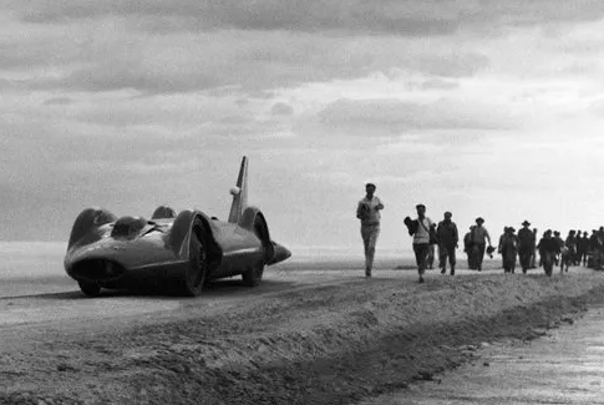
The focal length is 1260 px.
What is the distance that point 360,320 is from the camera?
22491mm

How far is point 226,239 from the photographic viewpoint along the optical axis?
25585mm

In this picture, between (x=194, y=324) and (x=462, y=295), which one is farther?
(x=462, y=295)

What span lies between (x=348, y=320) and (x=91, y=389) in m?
9.89

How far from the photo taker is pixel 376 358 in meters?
20.7

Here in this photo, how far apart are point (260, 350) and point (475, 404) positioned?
3.07m

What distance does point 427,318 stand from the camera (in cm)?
2543

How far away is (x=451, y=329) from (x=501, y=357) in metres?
3.11

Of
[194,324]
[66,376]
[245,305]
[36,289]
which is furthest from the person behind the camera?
[36,289]

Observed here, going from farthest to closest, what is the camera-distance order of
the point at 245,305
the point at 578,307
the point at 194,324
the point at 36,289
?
the point at 578,307, the point at 36,289, the point at 245,305, the point at 194,324

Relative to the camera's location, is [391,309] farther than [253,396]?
Yes

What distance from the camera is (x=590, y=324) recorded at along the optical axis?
3106 cm

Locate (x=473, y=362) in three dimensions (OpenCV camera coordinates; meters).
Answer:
(2.98, 2.77, 21.87)

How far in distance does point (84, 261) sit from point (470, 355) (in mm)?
7222

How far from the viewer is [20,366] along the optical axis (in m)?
13.0

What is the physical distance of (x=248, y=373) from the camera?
1628 cm

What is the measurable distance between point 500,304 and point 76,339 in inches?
707

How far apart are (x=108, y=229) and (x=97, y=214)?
2.77 ft

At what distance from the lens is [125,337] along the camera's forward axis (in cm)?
1608

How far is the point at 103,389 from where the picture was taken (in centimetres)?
1282

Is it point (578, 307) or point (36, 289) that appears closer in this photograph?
point (36, 289)

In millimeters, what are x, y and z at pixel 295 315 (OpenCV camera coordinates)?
(-105, 1918, 21375)

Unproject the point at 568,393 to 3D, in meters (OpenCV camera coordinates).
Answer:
(3.68, 2.63, 17.39)
